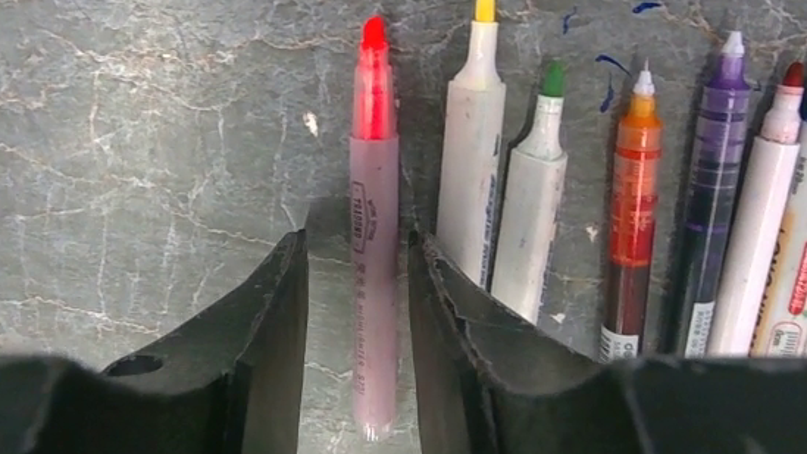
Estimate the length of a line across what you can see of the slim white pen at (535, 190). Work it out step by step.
Actual span ≈ 1.2 cm
Edge pixels: (506, 186), (561, 195)
Span in the image = √((561 - 506)² + (195 - 186)²) = 56 px
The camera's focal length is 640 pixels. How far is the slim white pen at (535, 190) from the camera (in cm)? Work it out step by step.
Depth = focal length × actual span / span in the image = 640 × 1.2 / 56 = 13.7 cm
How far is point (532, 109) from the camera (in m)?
0.145
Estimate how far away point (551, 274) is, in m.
0.158
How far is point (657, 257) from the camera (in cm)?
15.5
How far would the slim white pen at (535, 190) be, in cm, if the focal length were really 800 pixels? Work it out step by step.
Depth = focal length × actual span / span in the image = 800 × 1.2 / 56 = 17.1 cm
